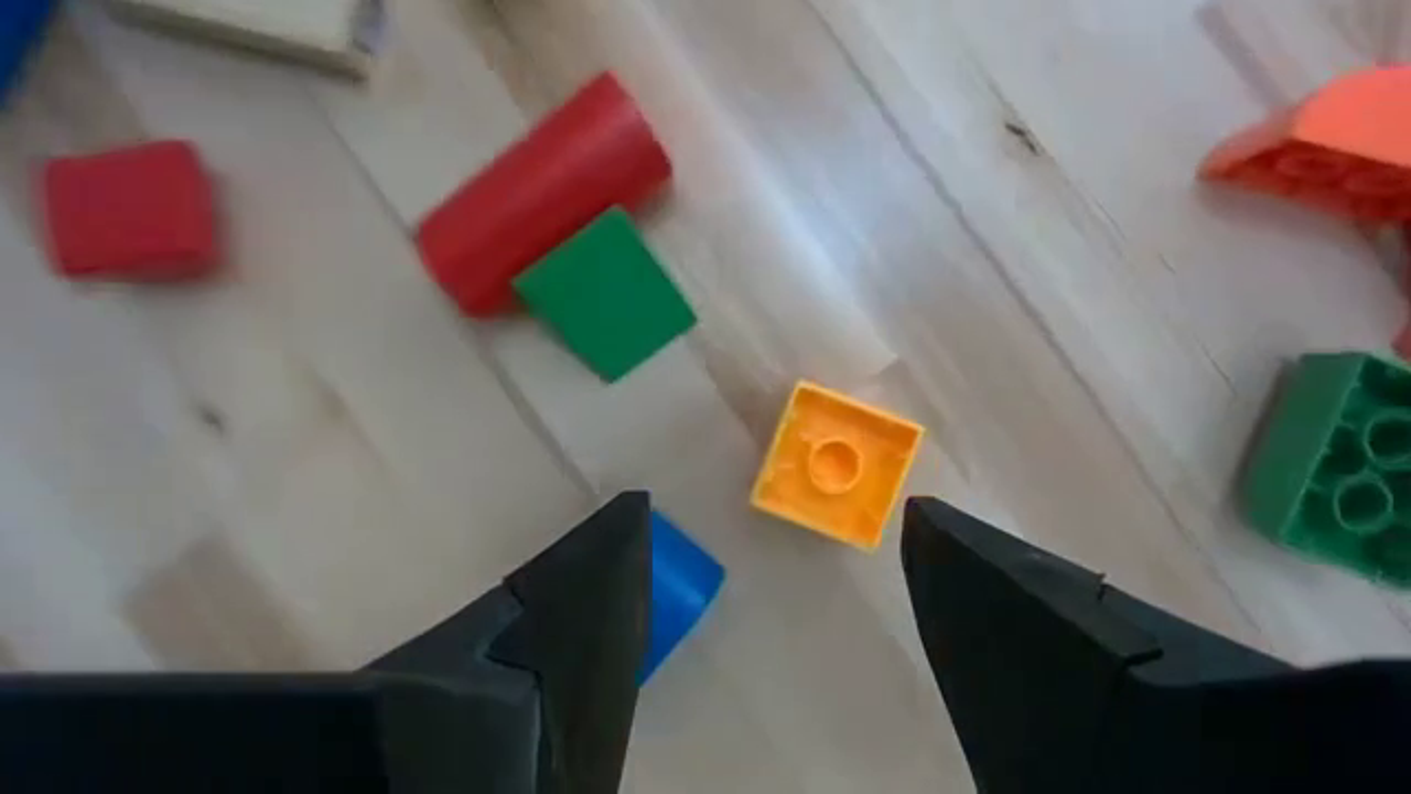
Which way should the wrist shift in the image, right or left, to go from hovering above the small yellow block at (845,444) to hovering above the green block at (600,290)?
(A) right
(B) left
B
If a laser pointer's dot moved from the green block at (600,290) to the small yellow block at (845,444) on a screen displaying this picture, would it travel left or right?
(A) left
(B) right
B
